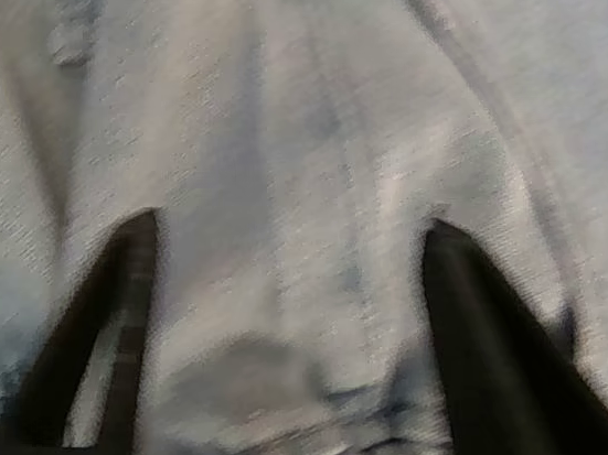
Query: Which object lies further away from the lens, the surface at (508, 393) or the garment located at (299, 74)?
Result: The garment located at (299, 74).
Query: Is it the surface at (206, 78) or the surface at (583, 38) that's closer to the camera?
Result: The surface at (206, 78).
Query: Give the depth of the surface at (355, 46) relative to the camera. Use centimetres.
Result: 17.3 centimetres.
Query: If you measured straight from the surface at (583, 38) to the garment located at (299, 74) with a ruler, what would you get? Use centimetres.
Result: 10.0 centimetres.
